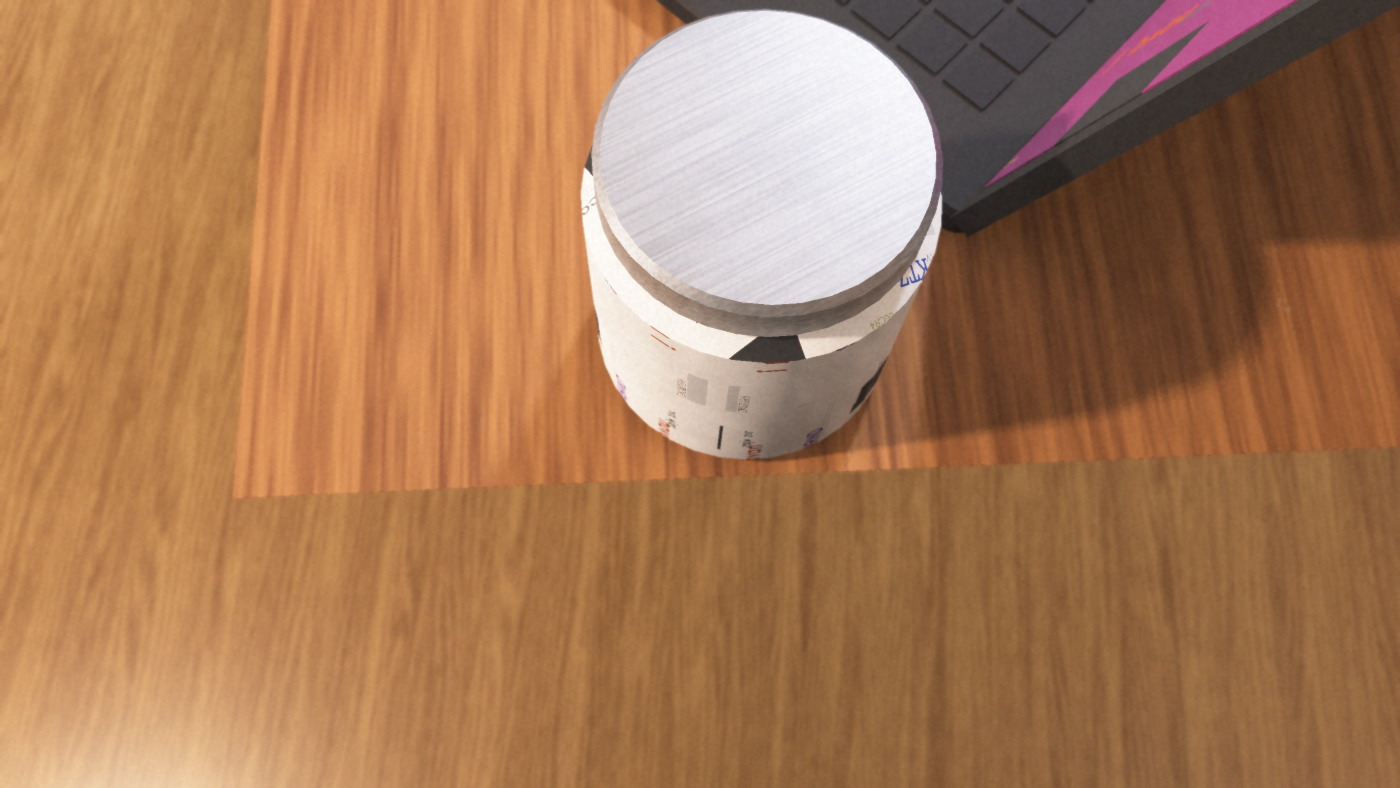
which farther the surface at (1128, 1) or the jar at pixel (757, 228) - the surface at (1128, 1)
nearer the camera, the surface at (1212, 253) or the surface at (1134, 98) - the surface at (1134, 98)
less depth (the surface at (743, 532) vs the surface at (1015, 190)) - the surface at (1015, 190)
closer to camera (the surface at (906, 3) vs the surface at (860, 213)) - the surface at (860, 213)
